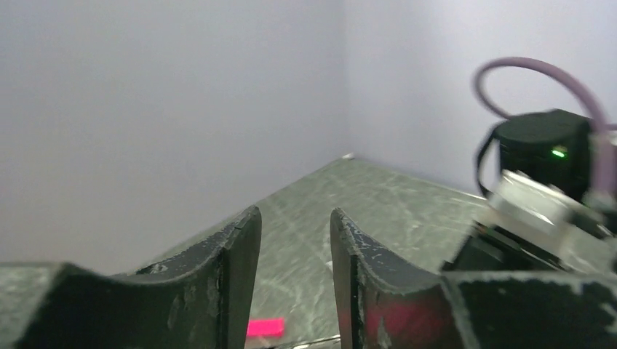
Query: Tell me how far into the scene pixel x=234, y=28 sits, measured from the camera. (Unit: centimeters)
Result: 70 cm or so.
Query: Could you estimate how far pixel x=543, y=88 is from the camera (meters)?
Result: I'd estimate 0.64 m.
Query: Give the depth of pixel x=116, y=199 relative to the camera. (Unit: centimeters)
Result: That's 62 cm.
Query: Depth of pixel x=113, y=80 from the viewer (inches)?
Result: Estimated at 22 in.
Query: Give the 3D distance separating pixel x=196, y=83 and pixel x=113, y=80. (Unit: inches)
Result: About 6 in.
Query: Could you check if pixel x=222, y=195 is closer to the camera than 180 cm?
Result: Yes.
